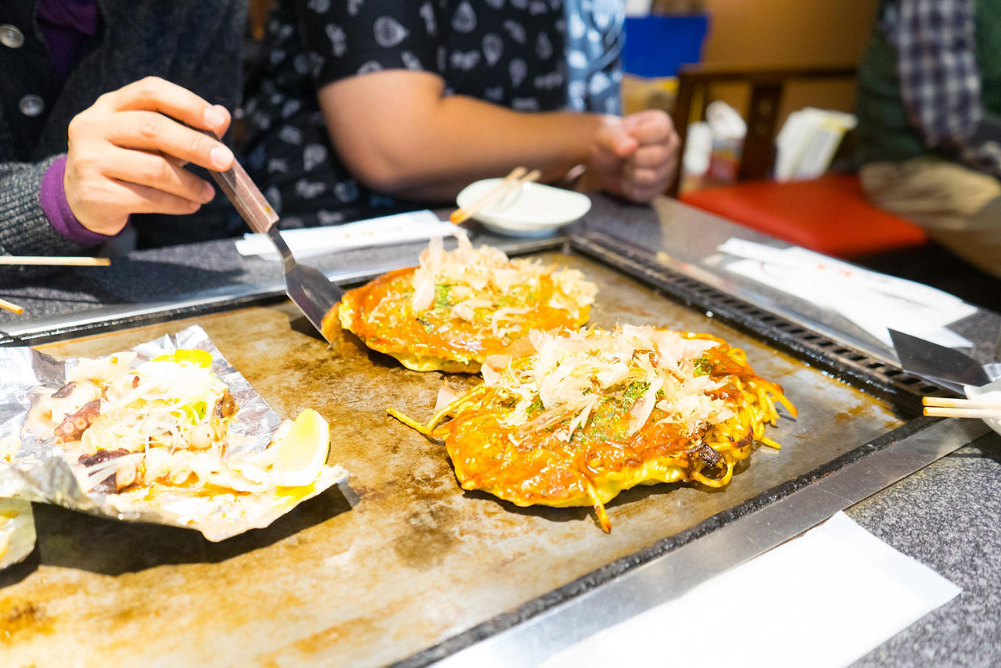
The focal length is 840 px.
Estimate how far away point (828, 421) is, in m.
0.605
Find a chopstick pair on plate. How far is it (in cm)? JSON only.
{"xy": [496, 193], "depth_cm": 86.9}
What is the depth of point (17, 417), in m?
0.544
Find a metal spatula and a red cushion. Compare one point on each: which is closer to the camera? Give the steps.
Metal spatula: at (296, 274), depth: about 69.4 cm
Red cushion: at (813, 214), depth: about 126.1 cm
Depths: 69.4 < 126.1
Answer: metal spatula
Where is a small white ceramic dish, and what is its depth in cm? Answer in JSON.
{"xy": [525, 207], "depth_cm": 88.3}
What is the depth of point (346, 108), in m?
0.872
